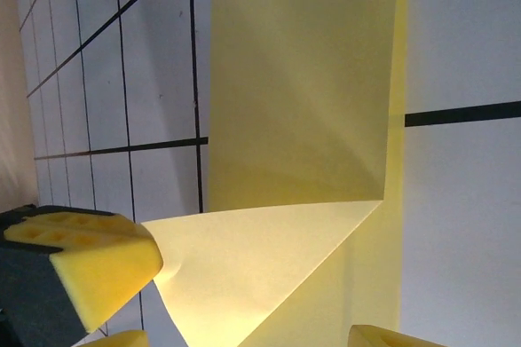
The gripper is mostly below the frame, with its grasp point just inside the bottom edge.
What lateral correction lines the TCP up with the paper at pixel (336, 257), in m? Right: 0.036m.
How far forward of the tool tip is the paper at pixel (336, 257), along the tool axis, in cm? 4.6cm.
